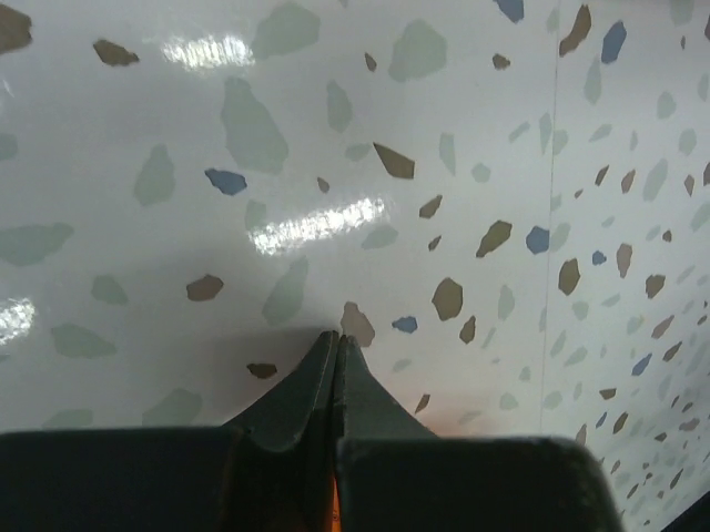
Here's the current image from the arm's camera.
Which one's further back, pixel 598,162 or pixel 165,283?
Pixel 598,162
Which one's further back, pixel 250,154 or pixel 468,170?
Pixel 468,170
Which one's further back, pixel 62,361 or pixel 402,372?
Pixel 402,372
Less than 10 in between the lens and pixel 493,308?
Yes
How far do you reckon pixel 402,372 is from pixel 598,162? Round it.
About 5 in
